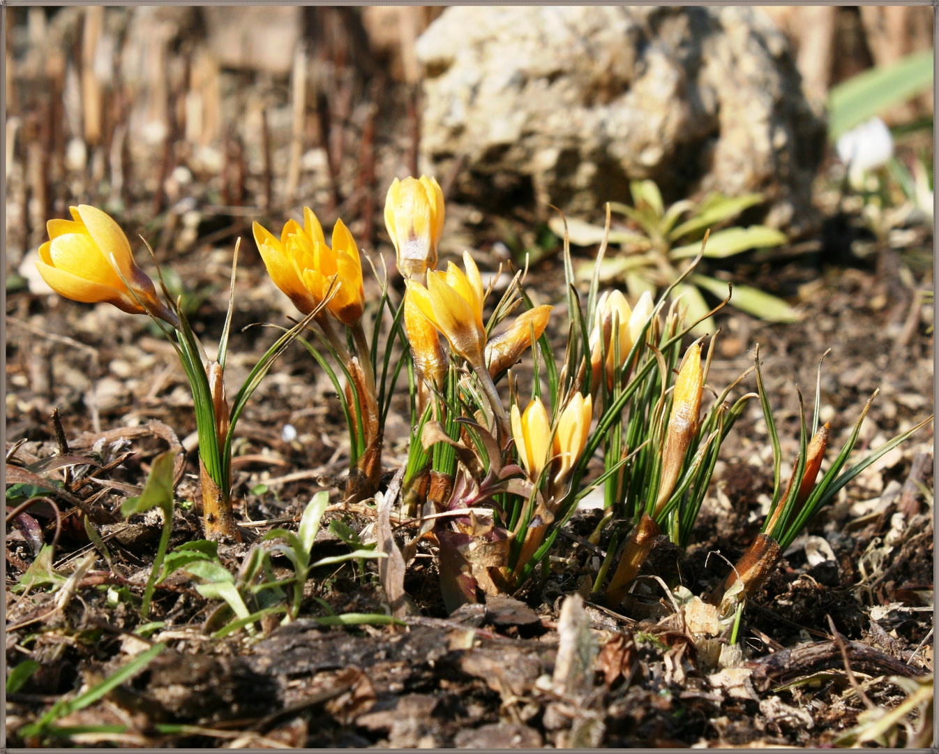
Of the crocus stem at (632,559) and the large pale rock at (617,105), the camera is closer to the crocus stem.
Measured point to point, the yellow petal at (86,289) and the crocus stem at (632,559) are 13.8 centimetres apart.
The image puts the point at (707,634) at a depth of 26.0 centimetres.
